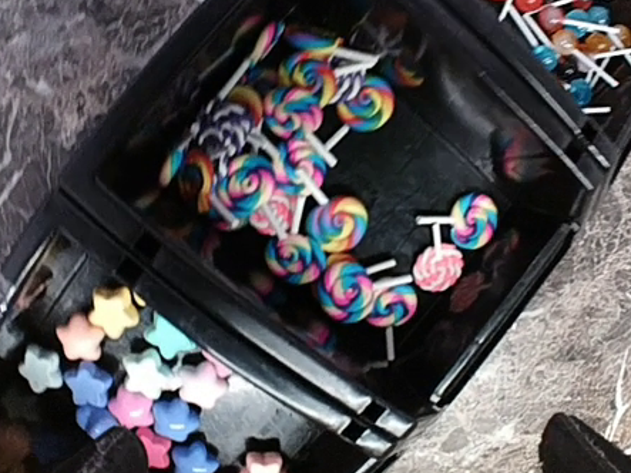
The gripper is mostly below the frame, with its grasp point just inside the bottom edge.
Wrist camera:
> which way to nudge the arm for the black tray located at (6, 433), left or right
Left, judging by the image.
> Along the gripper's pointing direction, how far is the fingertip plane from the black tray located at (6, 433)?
43 mm from the fingertips.
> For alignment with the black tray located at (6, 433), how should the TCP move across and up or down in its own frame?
Move the gripper 145 mm left and 73 mm down.
